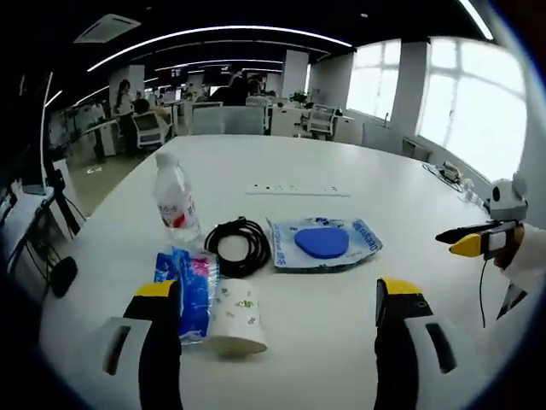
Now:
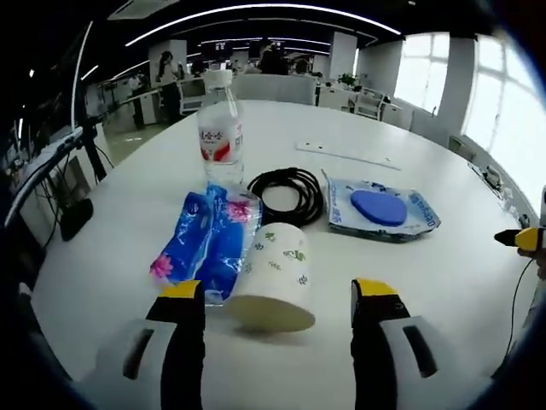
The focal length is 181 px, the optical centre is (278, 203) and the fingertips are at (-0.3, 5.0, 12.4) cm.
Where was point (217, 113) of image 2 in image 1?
[172, 191]
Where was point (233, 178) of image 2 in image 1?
[192, 238]
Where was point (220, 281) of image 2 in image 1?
[198, 324]
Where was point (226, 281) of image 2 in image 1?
[202, 323]
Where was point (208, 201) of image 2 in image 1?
[175, 263]
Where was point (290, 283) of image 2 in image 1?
[242, 325]
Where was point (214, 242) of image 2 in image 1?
[187, 294]
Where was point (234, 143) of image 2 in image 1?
[187, 213]
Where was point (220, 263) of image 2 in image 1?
[195, 310]
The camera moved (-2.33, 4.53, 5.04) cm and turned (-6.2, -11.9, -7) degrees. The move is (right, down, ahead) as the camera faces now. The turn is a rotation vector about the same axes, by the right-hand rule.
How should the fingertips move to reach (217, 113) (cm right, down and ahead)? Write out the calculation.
Match in image 1: (172, 191)
Lens distortion: too large to triangulate
Depth ≈ 17.7 cm
Right of the camera ≈ -6.8 cm
Down from the camera ≈ -10.2 cm
From the fingertips = (right, down, depth) - fingertips = (-6.8, -10.2, 17.7) - (-0.3, 5.0, 12.4) = (-6.5, -15.2, 5.3) cm
Would closing now pinch that exact spot? no
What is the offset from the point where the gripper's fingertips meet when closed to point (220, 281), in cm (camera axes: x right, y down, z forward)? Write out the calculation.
Match in image 1: (198, 324)
Lens distortion: too large to triangulate
Depth ≈ 15.2 cm
Right of the camera ≈ -5.4 cm
Down from the camera ≈ 7.3 cm
From the fingertips = (right, down, depth) - fingertips = (-5.4, 7.3, 15.2) - (-0.3, 5.0, 12.4) = (-5.1, 2.3, 2.8) cm
Would closing now pinch that exact spot? no
